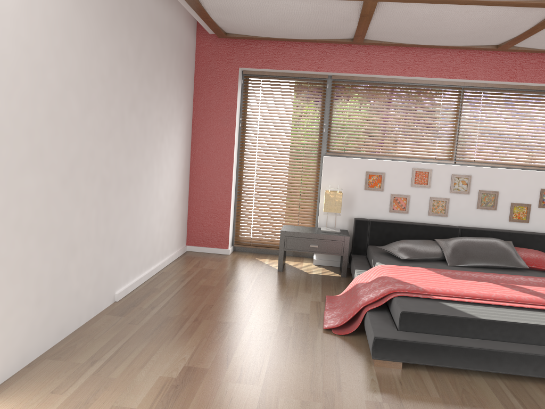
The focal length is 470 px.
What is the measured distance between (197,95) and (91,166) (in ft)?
8.00

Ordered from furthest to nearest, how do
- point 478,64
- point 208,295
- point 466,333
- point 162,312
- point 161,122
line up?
point 478,64 → point 161,122 → point 208,295 → point 162,312 → point 466,333

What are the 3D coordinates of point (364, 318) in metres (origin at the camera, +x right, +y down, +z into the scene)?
(0.63, 0.78, 3.23)

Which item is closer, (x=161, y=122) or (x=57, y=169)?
(x=57, y=169)

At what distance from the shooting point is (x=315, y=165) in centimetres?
540

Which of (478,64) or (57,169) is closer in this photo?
(57,169)

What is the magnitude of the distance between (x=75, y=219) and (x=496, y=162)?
4367mm

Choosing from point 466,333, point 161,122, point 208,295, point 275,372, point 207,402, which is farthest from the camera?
point 161,122

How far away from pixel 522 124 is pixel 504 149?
312mm

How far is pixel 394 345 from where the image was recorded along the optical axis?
2.76 meters

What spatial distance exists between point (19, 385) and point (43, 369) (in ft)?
0.60

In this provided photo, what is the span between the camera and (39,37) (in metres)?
2.41

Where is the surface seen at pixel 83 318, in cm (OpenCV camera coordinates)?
(-125, 75, 313)

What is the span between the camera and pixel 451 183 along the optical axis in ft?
16.4

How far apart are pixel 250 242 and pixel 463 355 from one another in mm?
3193

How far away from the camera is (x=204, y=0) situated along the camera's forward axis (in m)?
3.77

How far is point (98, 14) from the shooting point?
301cm

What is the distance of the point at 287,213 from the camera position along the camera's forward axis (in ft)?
18.2

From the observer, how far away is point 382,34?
14.3ft

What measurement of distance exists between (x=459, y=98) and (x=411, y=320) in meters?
3.18

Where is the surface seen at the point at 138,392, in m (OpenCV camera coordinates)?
(-0.66, 0.93, 2.34)

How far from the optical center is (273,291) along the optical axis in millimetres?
4161

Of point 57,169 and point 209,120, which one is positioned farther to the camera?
point 209,120
